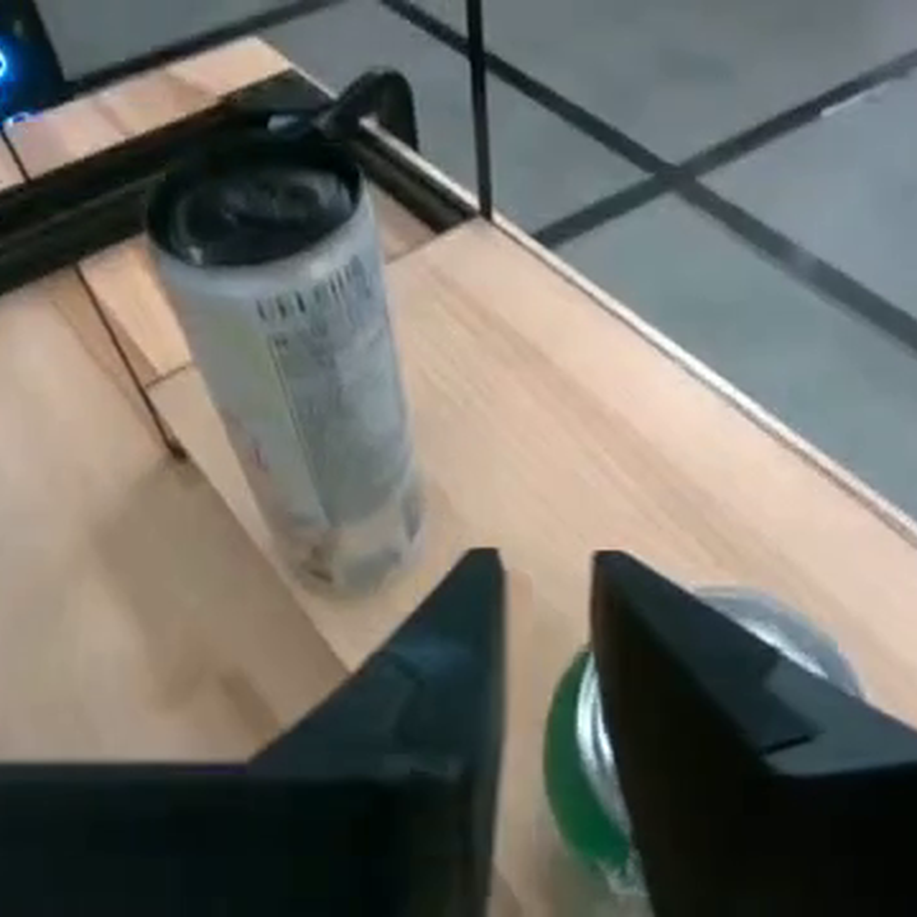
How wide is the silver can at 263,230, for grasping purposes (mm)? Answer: Approximately 53 millimetres.
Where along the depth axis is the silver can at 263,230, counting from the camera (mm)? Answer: Approximately 192 millimetres.
